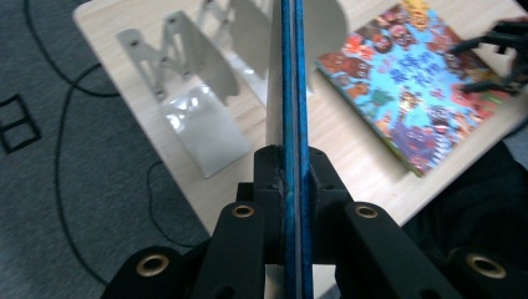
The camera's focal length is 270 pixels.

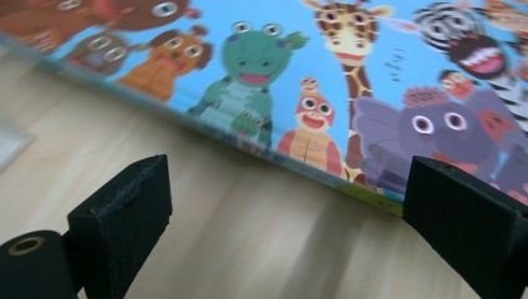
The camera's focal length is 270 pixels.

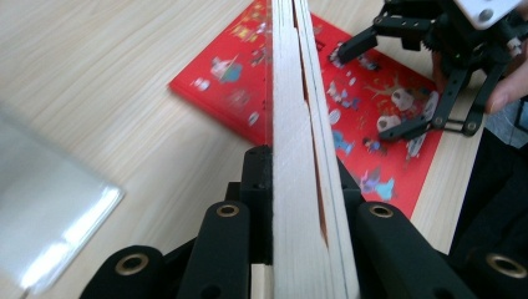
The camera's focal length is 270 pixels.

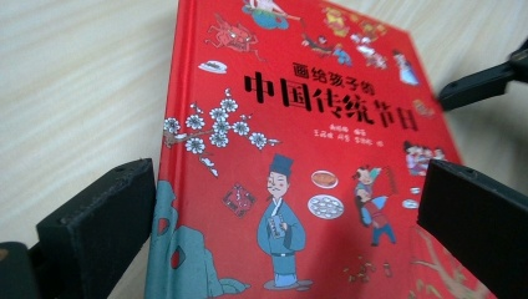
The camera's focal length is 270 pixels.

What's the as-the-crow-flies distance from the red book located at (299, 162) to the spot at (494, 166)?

The red book located at (299, 162) and the spot at (494, 166) are 161 mm apart.

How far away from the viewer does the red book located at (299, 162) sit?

In camera coordinates, the red book located at (299, 162) has a depth of 115 mm.

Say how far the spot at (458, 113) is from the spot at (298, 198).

From the spot at (458, 113) to the spot at (298, 198) it is 176 mm.

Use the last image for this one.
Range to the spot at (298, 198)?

The distance between the camera and the spot at (298, 198) comes out to 104 mm.

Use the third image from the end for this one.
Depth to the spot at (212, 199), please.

The depth at the spot at (212, 199) is 127 mm.

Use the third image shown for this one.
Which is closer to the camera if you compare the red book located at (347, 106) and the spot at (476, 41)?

From the camera's viewpoint, the closer of the red book located at (347, 106) and the spot at (476, 41) is the spot at (476, 41).

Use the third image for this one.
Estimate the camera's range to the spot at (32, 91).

The picture puts the spot at (32, 91) at a depth of 243 mm.

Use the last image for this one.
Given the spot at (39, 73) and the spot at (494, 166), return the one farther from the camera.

Between the spot at (494, 166) and the spot at (39, 73), the one that lies farther from the camera is the spot at (494, 166).

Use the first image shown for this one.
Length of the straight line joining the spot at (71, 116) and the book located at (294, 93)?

Between the spot at (71, 116) and the book located at (294, 93), the distance is 1205 mm.

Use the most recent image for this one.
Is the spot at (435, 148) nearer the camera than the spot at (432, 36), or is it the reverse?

When the spot at (435, 148) and the spot at (432, 36) are compared by distance to the camera, the closer is the spot at (435, 148).

